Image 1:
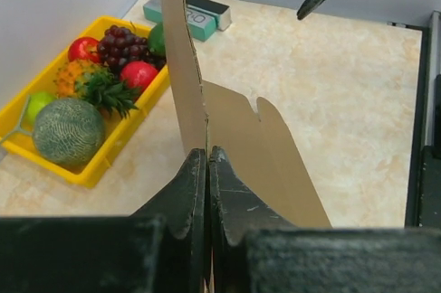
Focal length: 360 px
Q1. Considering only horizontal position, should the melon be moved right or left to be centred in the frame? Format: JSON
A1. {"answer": "right"}

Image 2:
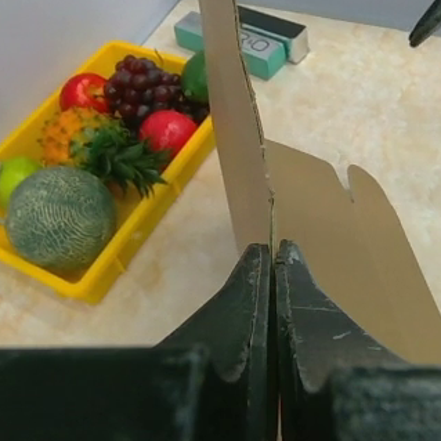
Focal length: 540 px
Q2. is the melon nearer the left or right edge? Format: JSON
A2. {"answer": "left"}

